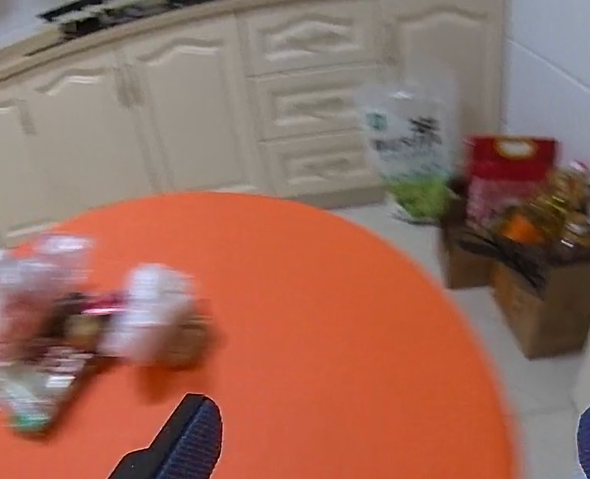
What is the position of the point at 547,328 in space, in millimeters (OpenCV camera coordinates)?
(597, 211, 1093)

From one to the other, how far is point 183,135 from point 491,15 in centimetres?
109.4

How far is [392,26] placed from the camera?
1480 mm

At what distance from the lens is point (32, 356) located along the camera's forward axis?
347 mm

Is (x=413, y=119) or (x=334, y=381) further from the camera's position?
(x=413, y=119)

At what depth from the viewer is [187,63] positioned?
1.583 meters

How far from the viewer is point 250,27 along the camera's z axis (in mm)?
1510

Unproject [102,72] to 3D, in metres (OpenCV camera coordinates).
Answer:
(-0.679, -0.568, 1.601)

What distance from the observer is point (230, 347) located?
35.1cm

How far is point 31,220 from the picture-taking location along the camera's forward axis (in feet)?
6.305

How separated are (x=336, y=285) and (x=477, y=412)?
6.06 inches

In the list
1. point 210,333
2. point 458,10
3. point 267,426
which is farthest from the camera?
point 458,10

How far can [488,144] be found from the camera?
1271 millimetres

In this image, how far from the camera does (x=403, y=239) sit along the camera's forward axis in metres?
1.650

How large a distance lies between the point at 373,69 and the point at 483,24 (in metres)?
0.388

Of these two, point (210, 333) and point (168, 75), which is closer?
point (210, 333)

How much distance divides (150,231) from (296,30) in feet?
3.917

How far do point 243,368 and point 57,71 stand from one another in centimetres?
165.4

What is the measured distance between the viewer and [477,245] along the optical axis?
3.785ft

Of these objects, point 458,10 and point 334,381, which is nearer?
point 334,381

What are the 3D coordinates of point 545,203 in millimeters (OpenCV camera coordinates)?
(580, -92, 1087)

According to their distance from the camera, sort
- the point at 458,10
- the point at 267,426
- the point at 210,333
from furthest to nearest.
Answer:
the point at 458,10 → the point at 210,333 → the point at 267,426

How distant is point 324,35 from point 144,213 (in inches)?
45.88
